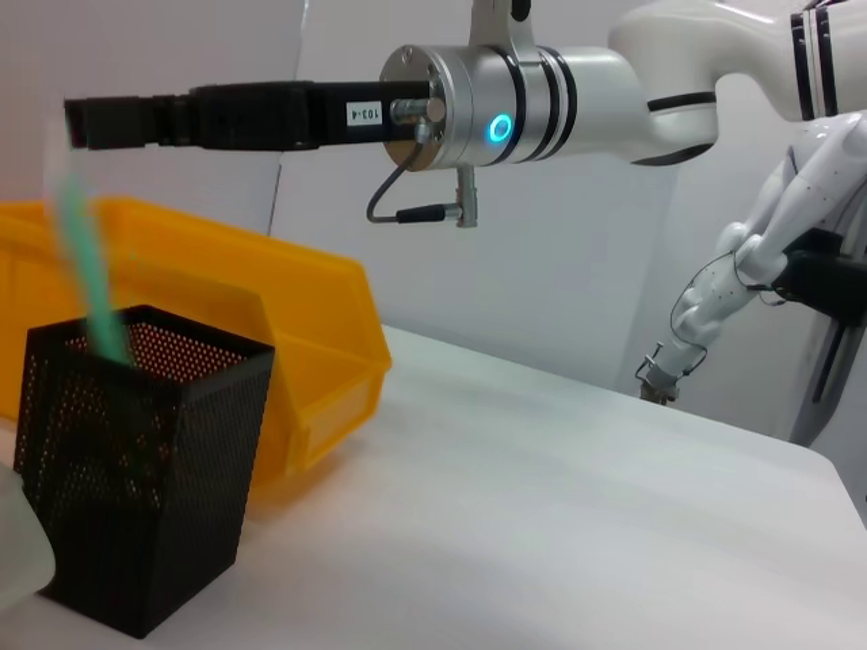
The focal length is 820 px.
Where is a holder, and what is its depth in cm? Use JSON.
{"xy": [137, 474], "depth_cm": 31.6}
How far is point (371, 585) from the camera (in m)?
0.401
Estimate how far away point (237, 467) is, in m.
0.366
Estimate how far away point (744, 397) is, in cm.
237.9
